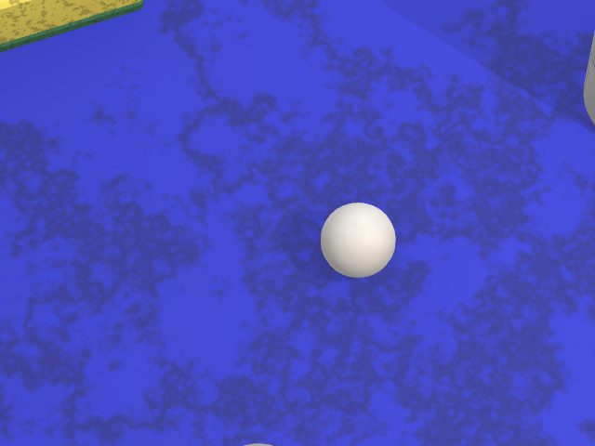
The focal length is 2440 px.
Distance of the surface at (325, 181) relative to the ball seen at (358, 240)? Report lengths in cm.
5.4 centimeters
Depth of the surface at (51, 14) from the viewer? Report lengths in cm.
107.8 centimeters
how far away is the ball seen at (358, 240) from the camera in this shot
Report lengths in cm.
101.5 centimeters
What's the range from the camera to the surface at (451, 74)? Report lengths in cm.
108.5 centimeters
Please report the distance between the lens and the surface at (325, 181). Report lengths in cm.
106.2 centimeters
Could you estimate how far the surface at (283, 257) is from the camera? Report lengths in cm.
104.5 centimeters
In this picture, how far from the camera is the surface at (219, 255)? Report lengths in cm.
104.6 centimeters
